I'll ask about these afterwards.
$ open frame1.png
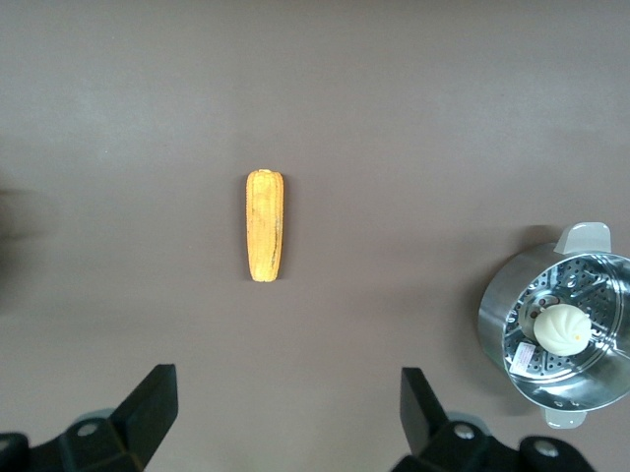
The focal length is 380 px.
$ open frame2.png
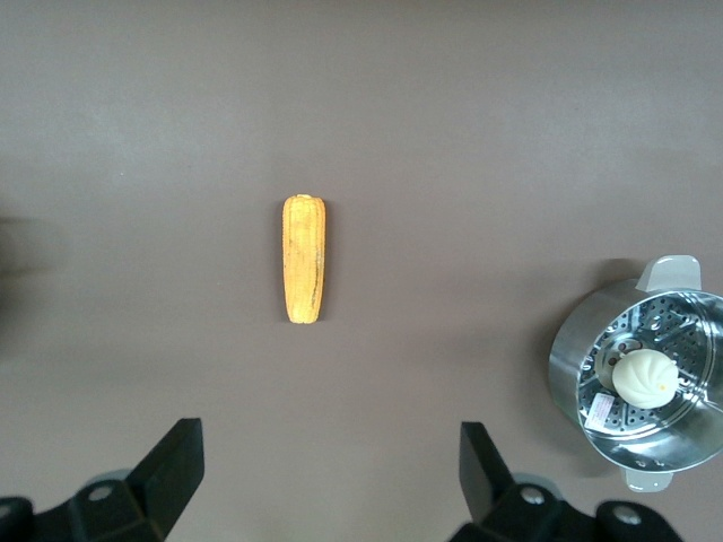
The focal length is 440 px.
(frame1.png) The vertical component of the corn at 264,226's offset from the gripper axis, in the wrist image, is 3.4 centimetres up.
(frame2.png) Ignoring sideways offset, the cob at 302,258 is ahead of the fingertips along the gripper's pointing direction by 35.3 centimetres.
